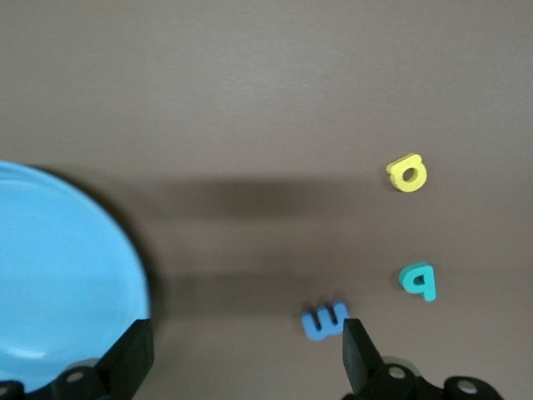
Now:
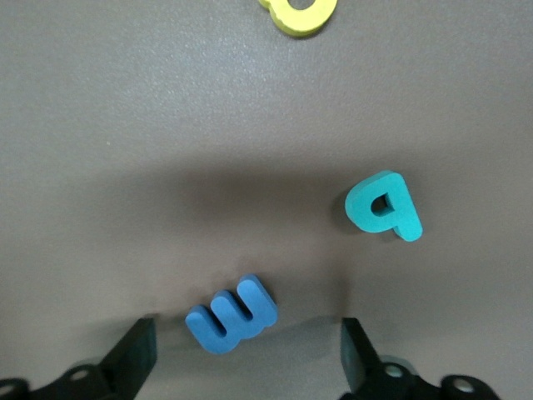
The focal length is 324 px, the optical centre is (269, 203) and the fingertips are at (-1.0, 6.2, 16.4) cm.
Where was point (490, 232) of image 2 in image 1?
[469, 304]
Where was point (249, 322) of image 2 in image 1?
[335, 326]
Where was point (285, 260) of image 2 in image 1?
[360, 296]
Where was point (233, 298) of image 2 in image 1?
[330, 311]
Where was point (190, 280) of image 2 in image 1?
[305, 296]
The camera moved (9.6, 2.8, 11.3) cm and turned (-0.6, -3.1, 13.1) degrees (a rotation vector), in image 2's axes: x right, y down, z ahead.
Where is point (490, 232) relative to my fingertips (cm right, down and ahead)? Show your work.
Match in image 1: (469, 304)
Lens distortion: small, but the shift is too small to rely on once the turn is undone
Depth by eye: about 14.5 cm
Right of the camera: about 10.1 cm
Down from the camera: about 1.3 cm
Offset = (right, down, depth) - fingertips = (10.1, 1.3, 14.5) - (-1.0, 6.2, 16.4) = (11.1, -4.9, -1.9) cm
Between the fingers? no
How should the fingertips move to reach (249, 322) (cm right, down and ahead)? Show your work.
Match in image 1: (335, 326)
Lens distortion: small
With the camera's turn undone = (335, 326) rotated by (0.6, 3.1, -13.1) degrees = (379, 304)
Parallax in x = 379 - 249 = 130 px
Pixels from centre = 379 - 269 = 110 px
Depth = (focal length * move right - pixels from centre * move ahead) / parallax = (324 * 9.6 - 110 * 11.3) / 130 = (3110.4 - 1243) / 130 = 1867.4 / 130 = 14.4 cm
Right of the camera = (x - centre x) * depth / focal length = (249 - 269) * 14.4 / 324 = -0.9 cm
Down from the camera = (y - centre y) * depth / focal length = (322 - 203) * 14.4 / 324 = 5.3 cm
Offset = (right, down, depth) - fingertips = (-0.9, 5.3, 14.4) - (-1.0, 6.2, 16.4) = (0.1, -0.9, -2.0) cm
Between the fingers? maybe
